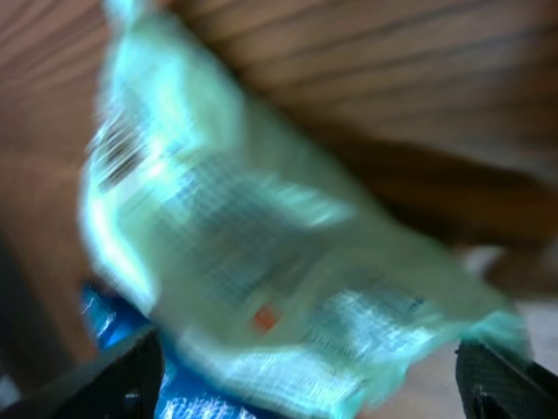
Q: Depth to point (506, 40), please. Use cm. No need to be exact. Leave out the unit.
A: 7
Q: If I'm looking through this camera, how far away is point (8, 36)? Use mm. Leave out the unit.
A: 170
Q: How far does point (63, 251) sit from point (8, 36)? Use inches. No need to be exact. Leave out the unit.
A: 5
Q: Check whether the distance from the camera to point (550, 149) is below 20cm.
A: yes
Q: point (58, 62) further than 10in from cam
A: no
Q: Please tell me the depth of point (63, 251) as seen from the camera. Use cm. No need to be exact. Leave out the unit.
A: 25
